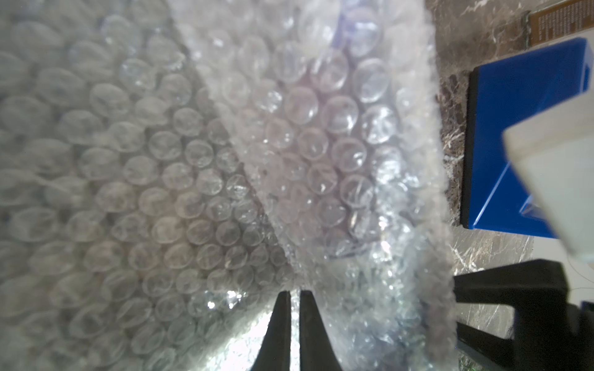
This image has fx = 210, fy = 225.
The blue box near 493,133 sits 0.188 m from the camera.
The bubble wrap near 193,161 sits 0.077 m from the camera.
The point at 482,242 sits 0.267 m from the camera.
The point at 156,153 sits 0.071 m from the camera.
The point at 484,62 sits 0.218 m from the camera.
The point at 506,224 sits 0.193 m from the camera.
